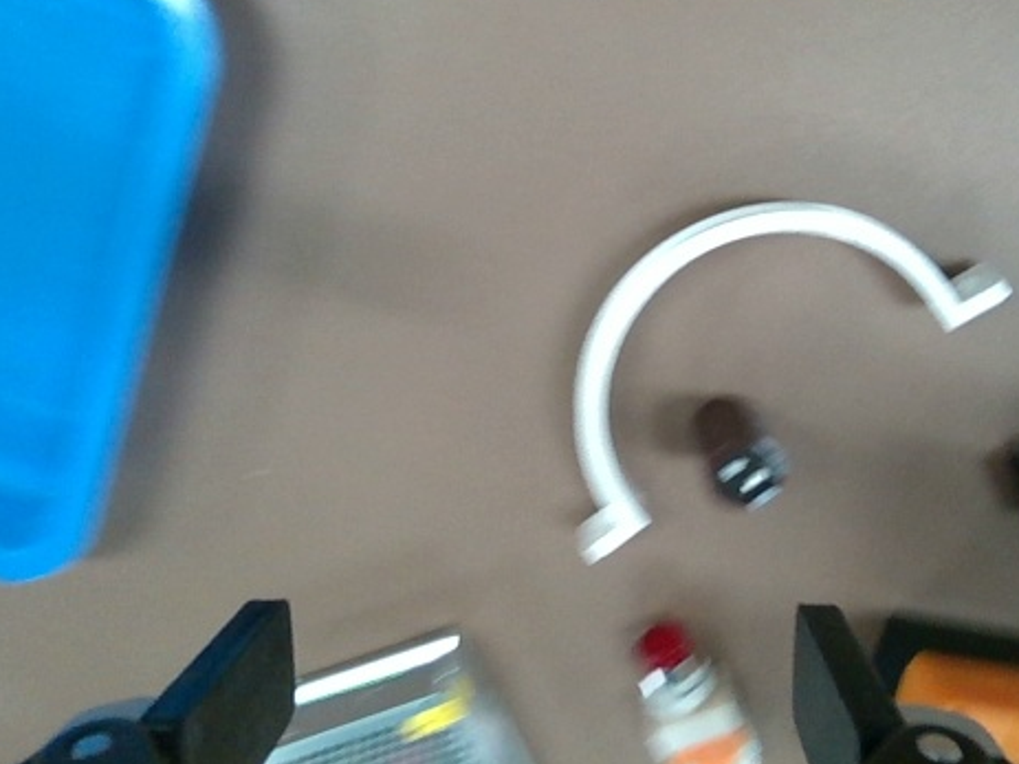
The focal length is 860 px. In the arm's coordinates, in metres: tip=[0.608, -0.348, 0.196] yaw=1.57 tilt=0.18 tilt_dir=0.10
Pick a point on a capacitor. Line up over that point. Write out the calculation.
Capacitor: pixel (744, 450)
Where the gripper would land: (561, 352)
Error right in the image ≈ 0.067 m
Error up in the image ≈ -0.025 m
Image right, in the arm's axes = (cos(yaw), sin(yaw)) = (cos(1.57), sin(1.57)) = (0.001, 1.000)
Image up, in the arm's axes = (-sin(yaw), cos(yaw)) = (-1.000, 0.001)
Move = error right * image right + error up * image up = 0.067 * (0.001, 1.000) + (-0.025) * (-1.000, 0.001) = (0.025, 0.067) m
Goal = tip + move = (0.608, -0.348) + (0.025, 0.067) = (0.633, -0.281) m
Length of the move = sqrt(0.025^2 + 0.067^2) = 0.072 m
Lined up before the move (within 0.02 m)? 0.072 >= 0.02, so no
